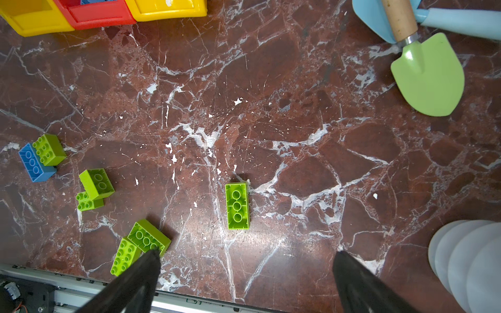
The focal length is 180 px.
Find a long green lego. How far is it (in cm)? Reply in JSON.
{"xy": [237, 197], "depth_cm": 26.9}
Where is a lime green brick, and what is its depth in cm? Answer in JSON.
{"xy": [94, 179], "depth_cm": 30.9}
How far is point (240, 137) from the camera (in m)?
0.286
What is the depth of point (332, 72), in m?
0.261
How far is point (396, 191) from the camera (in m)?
0.248
